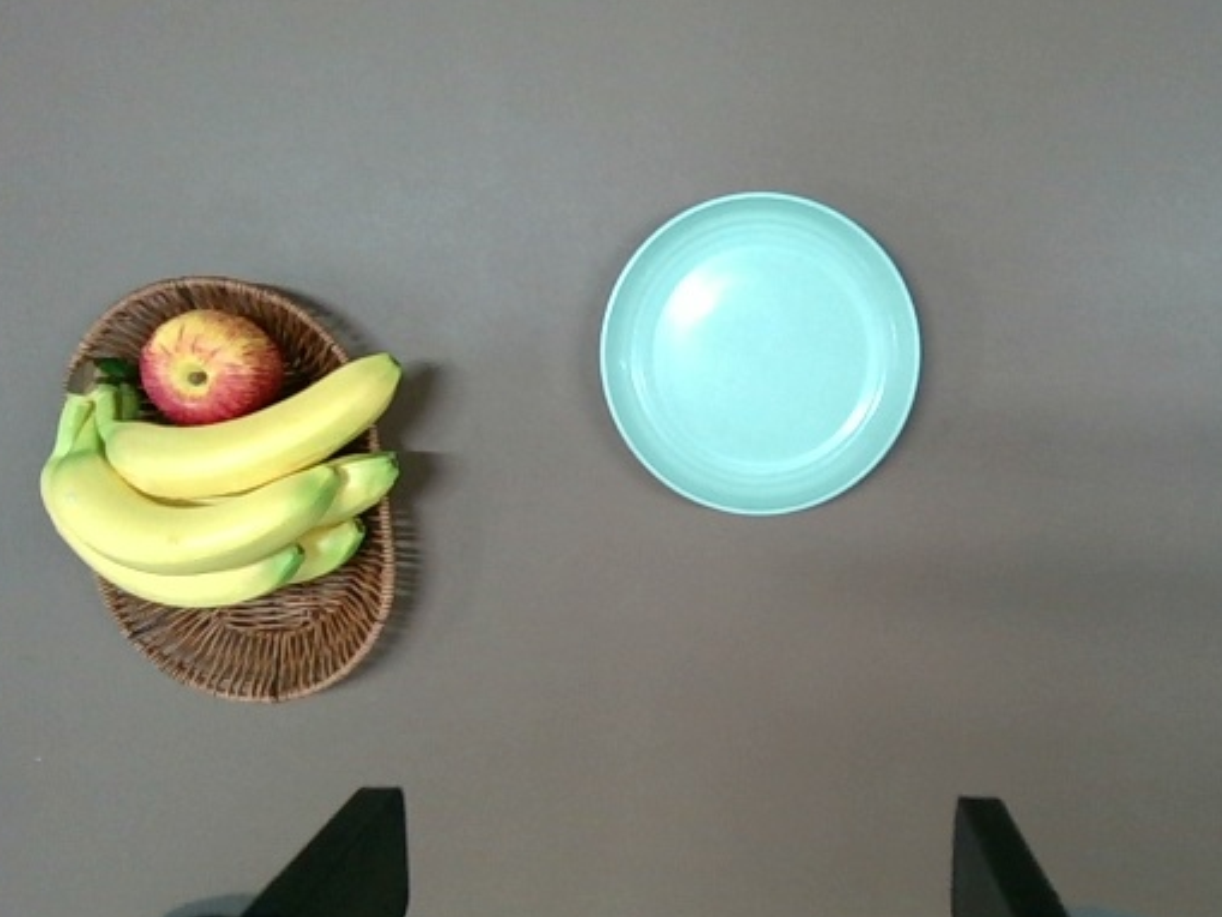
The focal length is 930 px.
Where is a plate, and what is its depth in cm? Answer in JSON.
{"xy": [762, 325], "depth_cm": 59.5}
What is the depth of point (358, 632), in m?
0.621
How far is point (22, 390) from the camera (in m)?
0.621
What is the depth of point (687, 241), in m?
0.579
